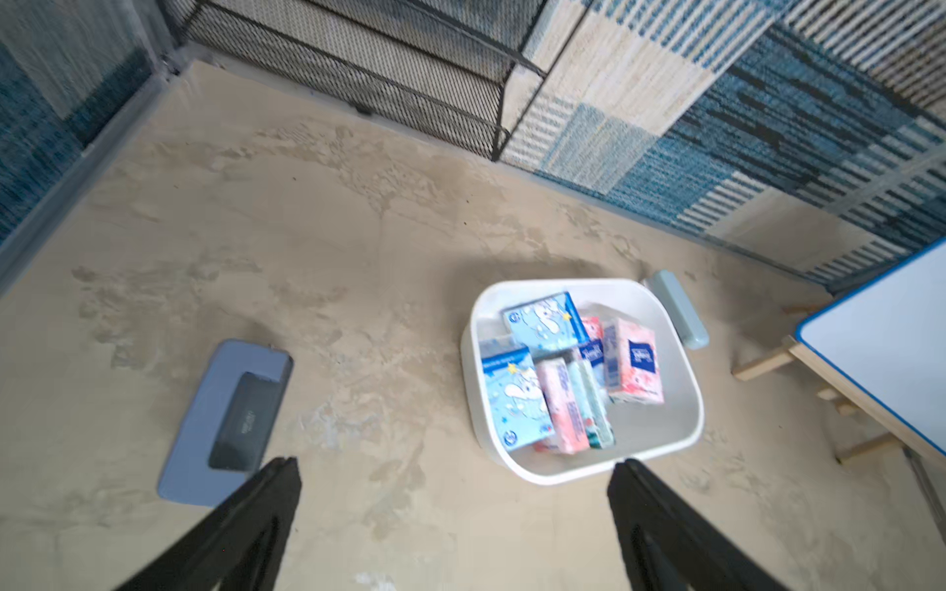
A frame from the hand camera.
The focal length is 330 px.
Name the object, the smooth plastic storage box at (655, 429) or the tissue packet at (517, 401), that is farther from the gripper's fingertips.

The smooth plastic storage box

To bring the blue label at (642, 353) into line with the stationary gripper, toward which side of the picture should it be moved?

Left

